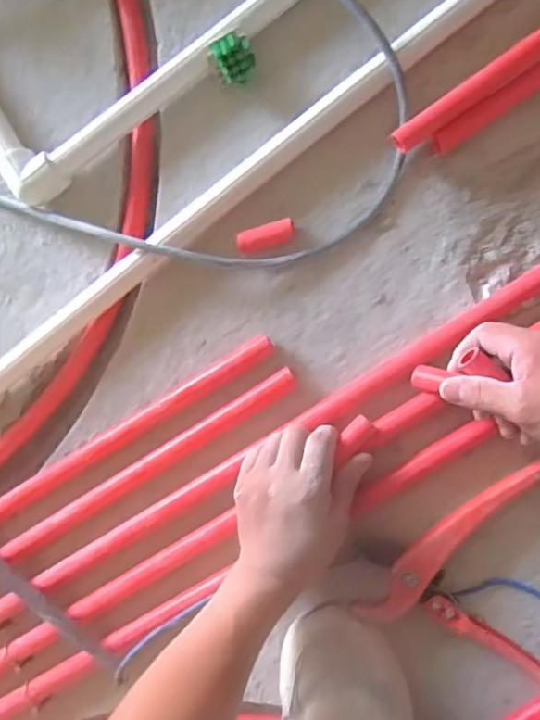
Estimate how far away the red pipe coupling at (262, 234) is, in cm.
53.0
